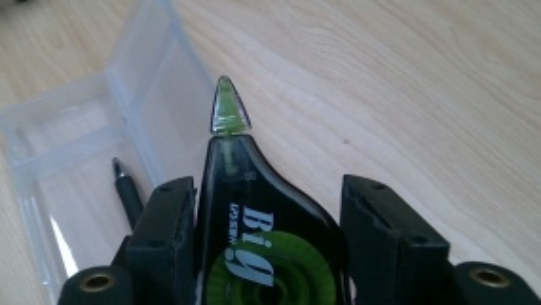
Input: Depth order question: does the surface at (196, 46) come after the correction tape dispenser located at (257, 266) going away from the camera?
Output: yes
Input: Depth order question: does the surface at (365, 129) come after the surface at (133, 222) going away from the camera?
Output: yes
Input: Depth order question: does the surface at (319, 290) come after the surface at (44, 82) going away from the camera?
Output: no
Input: The correction tape dispenser located at (257, 266) from the surface at (133, 222), distance?
Output: approximately 152 mm
Input: Distance of the surface at (443, 95) from the lens?
Output: approximately 280 mm
Input: How far away from the viewer does the surface at (365, 152) sit?
Output: approximately 258 mm
Input: Find the distance between the surface at (196, 46) and the surface at (319, 290).
Output: approximately 239 mm
